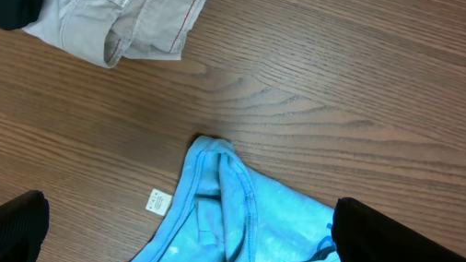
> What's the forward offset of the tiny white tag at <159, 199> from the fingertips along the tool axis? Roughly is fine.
The approach-axis offset between the TCP and the tiny white tag at <159, 199> is 180 mm.
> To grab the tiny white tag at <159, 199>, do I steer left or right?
The side of the gripper that the tiny white tag at <159, 199> is on is the left.
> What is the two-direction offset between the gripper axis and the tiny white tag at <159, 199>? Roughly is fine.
The alignment correction needed for the tiny white tag at <159, 199> in the gripper's frame is 36 mm left and 172 mm down.
